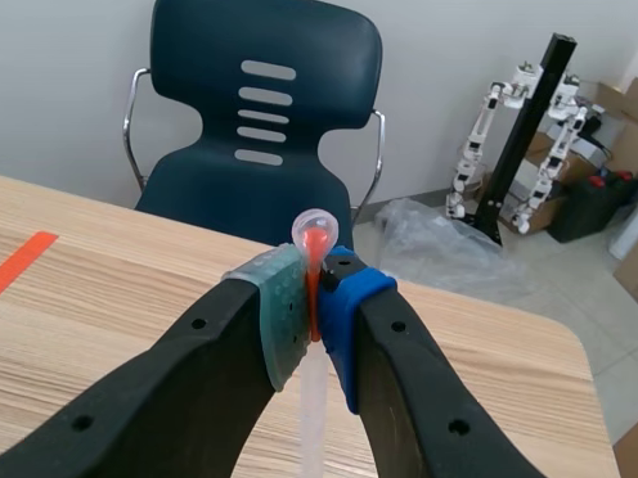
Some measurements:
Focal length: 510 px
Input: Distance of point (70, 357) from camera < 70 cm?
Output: yep
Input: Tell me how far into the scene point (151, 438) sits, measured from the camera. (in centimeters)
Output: 6.9 cm
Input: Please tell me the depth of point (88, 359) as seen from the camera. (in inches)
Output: 15.4 in
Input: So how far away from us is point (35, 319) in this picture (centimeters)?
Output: 41.2 cm
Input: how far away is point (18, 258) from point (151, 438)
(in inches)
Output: 17.9 in
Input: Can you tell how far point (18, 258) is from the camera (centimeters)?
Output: 45.7 cm
